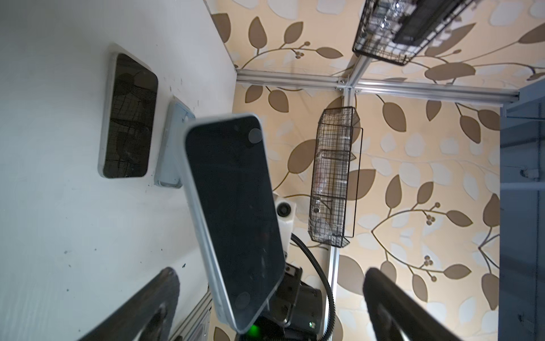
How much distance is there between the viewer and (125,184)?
10.58 inches

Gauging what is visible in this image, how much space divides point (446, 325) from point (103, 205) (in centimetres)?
95.8

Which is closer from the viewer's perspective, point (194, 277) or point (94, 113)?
point (94, 113)

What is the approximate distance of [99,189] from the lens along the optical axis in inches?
9.17

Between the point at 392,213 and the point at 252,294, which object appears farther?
the point at 392,213

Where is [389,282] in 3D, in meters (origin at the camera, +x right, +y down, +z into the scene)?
(0.050, 0.044, 0.080)

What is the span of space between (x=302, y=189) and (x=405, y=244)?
0.385 meters

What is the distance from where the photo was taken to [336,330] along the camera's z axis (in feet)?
2.072

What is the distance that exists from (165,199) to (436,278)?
0.837 m

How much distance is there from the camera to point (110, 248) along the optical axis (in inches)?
10.07

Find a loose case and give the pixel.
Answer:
[172, 147]

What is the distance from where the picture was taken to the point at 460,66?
0.554m

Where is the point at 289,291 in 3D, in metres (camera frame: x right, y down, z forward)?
(0.022, 0.138, 0.231)

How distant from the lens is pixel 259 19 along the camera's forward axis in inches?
19.16

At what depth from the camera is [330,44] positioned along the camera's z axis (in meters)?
0.536

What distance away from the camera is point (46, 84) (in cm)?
17.3

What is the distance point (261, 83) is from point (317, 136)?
300mm
